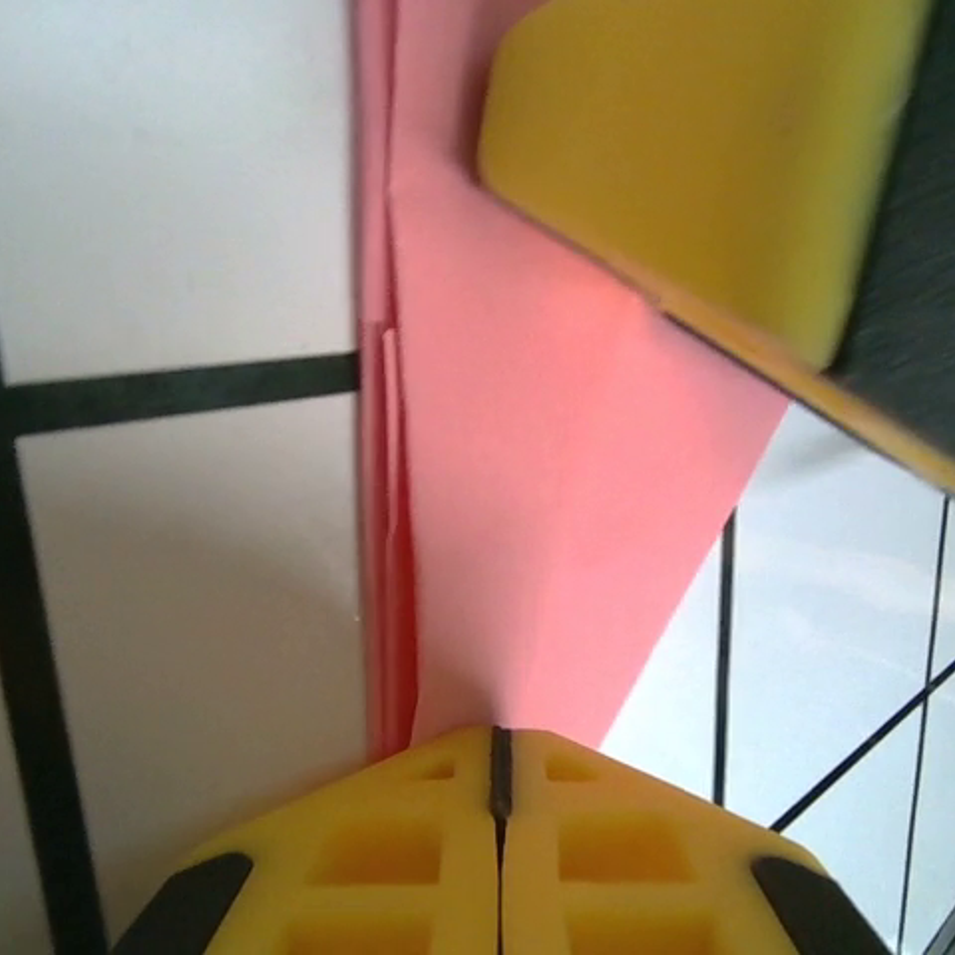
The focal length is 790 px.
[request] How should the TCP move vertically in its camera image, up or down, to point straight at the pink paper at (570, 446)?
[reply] up
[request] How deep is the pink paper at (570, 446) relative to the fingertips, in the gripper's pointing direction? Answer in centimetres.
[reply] 2.1
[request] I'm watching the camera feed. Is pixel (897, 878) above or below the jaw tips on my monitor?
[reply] below
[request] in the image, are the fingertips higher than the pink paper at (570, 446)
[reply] no
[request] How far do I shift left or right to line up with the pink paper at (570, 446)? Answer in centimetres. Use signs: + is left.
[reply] -0.8
